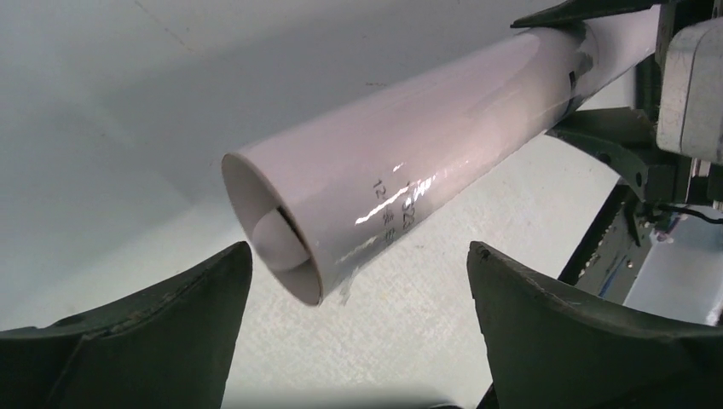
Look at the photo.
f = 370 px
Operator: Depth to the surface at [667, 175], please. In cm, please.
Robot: 17.5 cm
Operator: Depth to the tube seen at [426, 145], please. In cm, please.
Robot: 14.4 cm
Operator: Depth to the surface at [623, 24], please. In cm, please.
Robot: 24.6 cm
